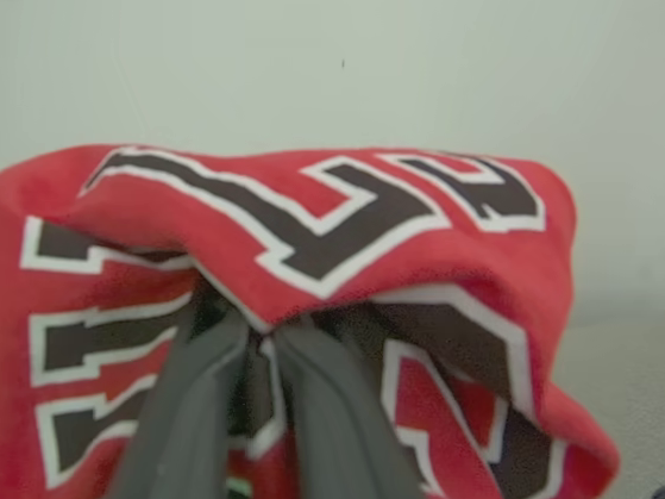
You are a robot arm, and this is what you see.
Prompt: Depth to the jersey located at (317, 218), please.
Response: 8.6 centimeters

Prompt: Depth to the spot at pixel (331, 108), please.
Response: 68.3 centimeters

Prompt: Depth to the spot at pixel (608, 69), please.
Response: 94.6 centimeters

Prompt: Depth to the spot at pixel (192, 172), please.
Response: 9.1 centimeters

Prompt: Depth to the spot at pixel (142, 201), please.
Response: 8.7 centimeters

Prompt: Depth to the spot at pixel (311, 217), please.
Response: 8.6 centimeters

